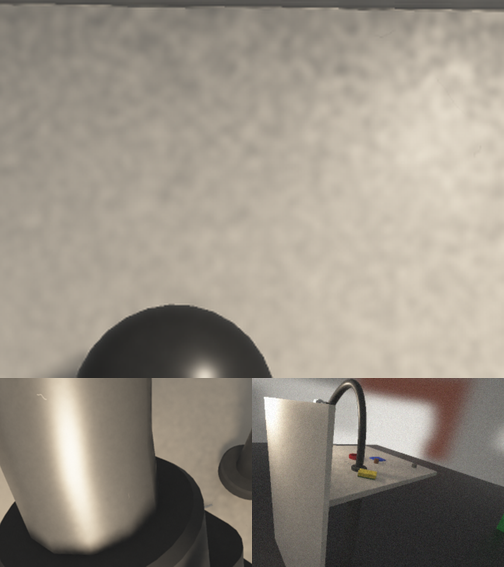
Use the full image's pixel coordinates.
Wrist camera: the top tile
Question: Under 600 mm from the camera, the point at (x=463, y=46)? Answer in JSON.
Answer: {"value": true}

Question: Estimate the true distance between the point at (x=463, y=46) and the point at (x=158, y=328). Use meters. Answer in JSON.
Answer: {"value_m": 0.184}

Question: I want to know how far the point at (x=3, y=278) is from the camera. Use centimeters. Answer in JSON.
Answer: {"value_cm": 30.0}

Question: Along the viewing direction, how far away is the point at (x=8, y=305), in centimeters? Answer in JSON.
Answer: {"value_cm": 29.8}

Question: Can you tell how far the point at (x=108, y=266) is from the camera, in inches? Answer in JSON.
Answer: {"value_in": 12.0}

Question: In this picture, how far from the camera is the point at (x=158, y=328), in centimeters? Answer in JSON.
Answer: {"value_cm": 24.6}

